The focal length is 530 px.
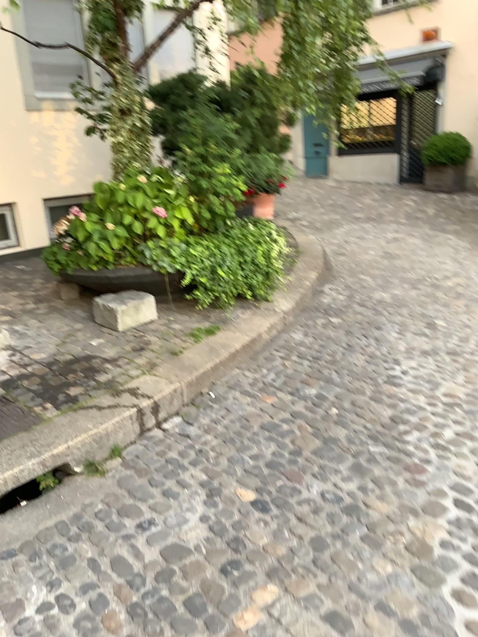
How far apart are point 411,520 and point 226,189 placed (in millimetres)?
2923

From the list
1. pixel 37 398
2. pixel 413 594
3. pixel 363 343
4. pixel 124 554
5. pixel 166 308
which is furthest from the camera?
pixel 166 308

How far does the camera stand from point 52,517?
2361 millimetres

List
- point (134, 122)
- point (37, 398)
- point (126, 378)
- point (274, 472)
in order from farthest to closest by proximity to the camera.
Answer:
point (134, 122)
point (126, 378)
point (37, 398)
point (274, 472)

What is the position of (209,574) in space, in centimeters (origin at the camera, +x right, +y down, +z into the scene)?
(-11, 94, 194)

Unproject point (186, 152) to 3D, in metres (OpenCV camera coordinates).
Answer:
(-0.43, -1.34, 4.31)

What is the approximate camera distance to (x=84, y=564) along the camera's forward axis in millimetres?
2053

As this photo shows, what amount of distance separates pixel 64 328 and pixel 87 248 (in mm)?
654

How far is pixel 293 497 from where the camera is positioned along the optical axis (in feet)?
7.66

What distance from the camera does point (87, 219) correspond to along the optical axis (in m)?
4.28

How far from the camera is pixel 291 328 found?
14.3 feet

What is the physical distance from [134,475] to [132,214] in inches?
90.0

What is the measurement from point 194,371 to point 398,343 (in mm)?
1550

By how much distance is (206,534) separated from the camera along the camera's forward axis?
215 cm

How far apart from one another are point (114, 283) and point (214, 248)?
105cm

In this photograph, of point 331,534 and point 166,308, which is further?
point 166,308

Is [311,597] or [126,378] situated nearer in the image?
[311,597]

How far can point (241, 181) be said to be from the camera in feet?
14.8

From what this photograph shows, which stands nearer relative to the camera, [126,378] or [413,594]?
[413,594]

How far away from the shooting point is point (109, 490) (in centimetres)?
252

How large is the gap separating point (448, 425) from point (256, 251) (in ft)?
7.53

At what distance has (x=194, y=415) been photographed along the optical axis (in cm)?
317

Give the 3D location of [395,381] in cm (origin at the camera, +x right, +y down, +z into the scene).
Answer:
(99, 41, 338)
